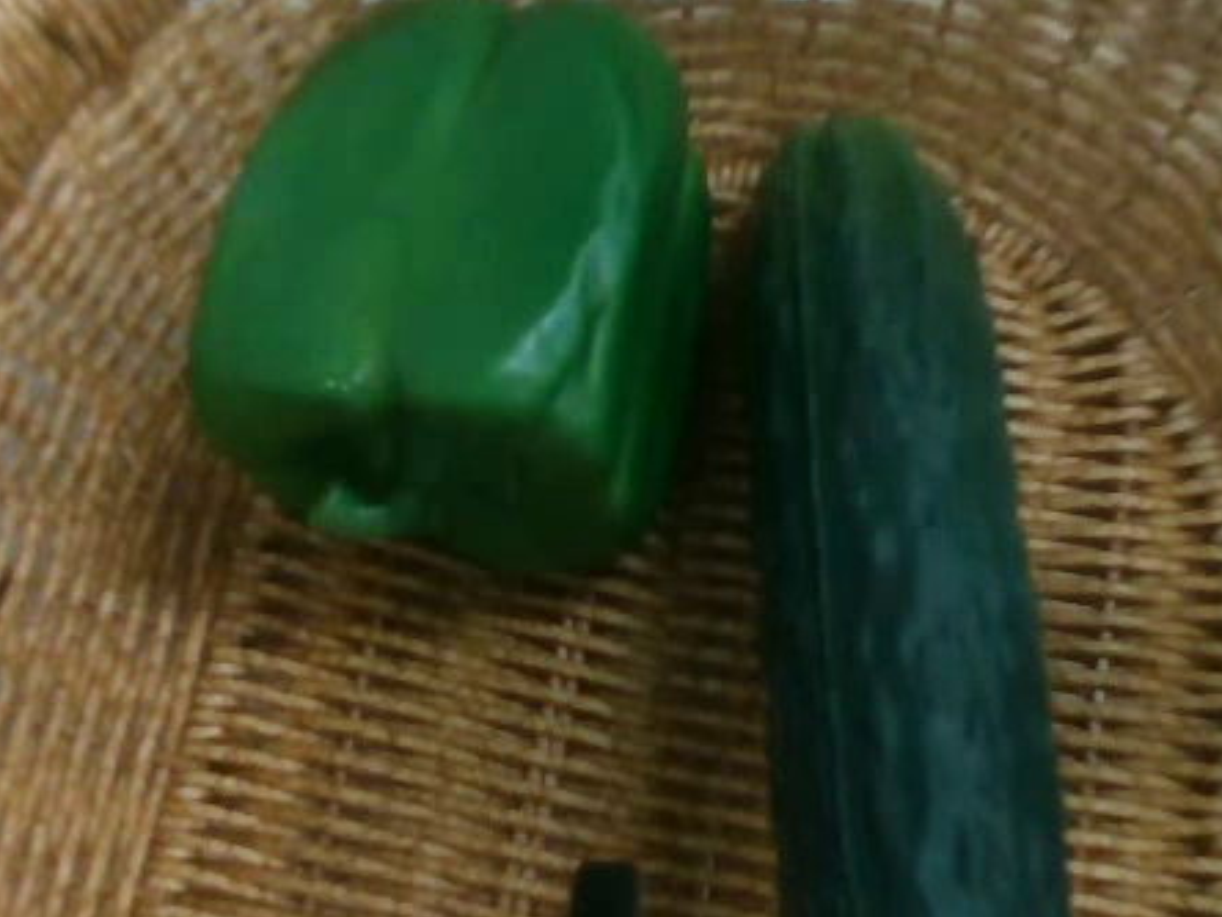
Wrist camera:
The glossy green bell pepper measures 7.2 cm across.
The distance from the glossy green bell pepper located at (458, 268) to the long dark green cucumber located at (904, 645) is 7.9 cm.
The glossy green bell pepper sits 22.6 cm from the camera.
